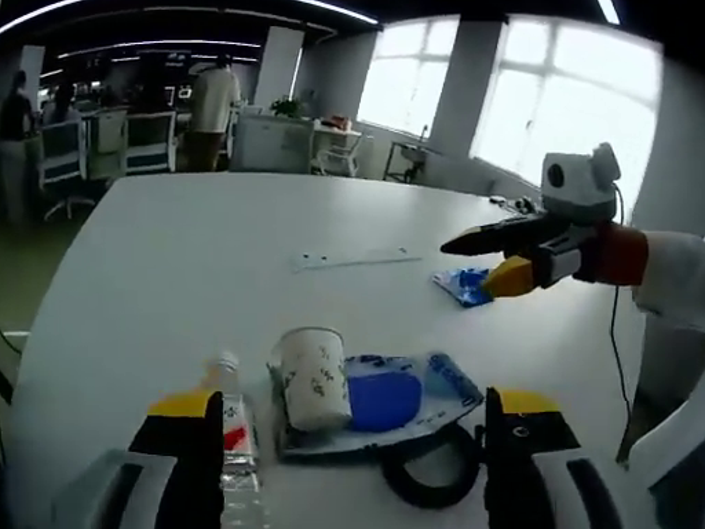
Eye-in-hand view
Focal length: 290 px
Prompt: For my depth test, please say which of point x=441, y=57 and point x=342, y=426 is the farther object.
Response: Point x=441, y=57.

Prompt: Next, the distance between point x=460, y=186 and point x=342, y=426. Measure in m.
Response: 2.99m.

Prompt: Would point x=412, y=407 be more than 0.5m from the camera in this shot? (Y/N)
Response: N.

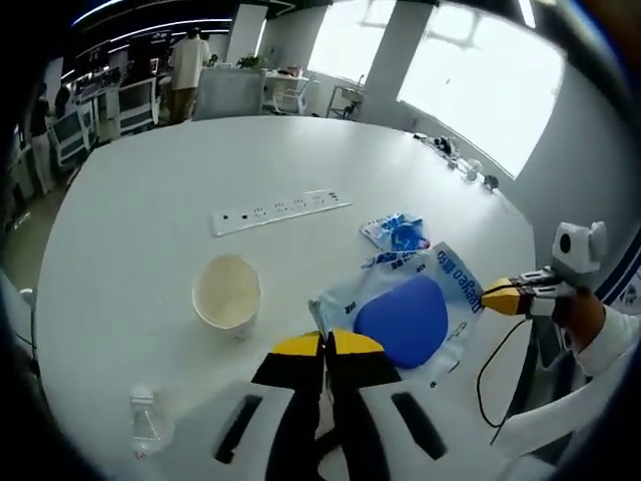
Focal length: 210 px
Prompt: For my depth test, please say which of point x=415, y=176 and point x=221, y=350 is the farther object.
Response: Point x=415, y=176.

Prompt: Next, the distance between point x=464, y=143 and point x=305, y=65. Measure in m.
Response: 3.57m.

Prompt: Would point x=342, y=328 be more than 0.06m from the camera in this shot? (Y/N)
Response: Y.

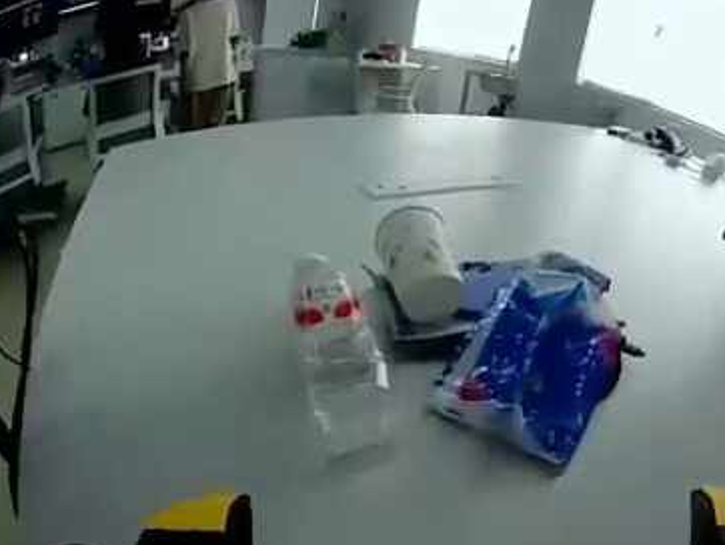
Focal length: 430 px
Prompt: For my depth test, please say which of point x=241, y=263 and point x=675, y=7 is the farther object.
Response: Point x=675, y=7.

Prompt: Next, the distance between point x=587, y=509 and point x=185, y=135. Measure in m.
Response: 1.08m.

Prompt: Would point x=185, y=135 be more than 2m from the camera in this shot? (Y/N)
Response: N.

